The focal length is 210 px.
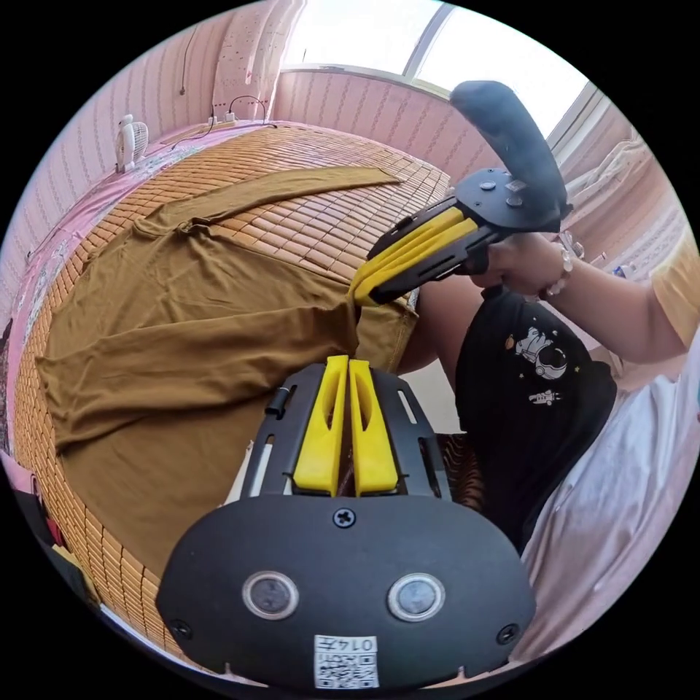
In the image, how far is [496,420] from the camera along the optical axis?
0.193 metres

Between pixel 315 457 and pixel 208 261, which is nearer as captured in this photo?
pixel 315 457

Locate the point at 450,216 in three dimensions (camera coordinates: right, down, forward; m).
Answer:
(0.067, -0.094, 0.110)

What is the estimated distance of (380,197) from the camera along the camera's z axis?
34.1 centimetres

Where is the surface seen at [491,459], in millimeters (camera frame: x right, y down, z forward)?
(168, 124, 194)

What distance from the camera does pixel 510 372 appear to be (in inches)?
7.32

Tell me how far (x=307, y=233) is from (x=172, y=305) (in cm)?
20.1

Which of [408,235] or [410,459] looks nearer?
[410,459]

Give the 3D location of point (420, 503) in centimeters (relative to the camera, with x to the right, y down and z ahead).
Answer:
(2.0, 4.2, 4.8)

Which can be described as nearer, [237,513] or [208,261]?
[237,513]

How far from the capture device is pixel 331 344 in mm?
198

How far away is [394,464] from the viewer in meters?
0.065

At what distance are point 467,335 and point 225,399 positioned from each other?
27.7cm

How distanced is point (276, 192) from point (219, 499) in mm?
431

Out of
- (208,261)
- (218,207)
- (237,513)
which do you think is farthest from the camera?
(218,207)

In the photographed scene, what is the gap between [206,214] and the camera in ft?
0.773

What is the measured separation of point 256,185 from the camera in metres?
0.281

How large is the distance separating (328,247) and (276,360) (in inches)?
6.81

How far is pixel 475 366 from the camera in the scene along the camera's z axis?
223mm

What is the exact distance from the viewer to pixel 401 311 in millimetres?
245

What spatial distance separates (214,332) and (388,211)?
352 millimetres

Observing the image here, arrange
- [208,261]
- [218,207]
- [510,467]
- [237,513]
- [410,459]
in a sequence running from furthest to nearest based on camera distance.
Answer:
1. [218,207]
2. [208,261]
3. [510,467]
4. [410,459]
5. [237,513]
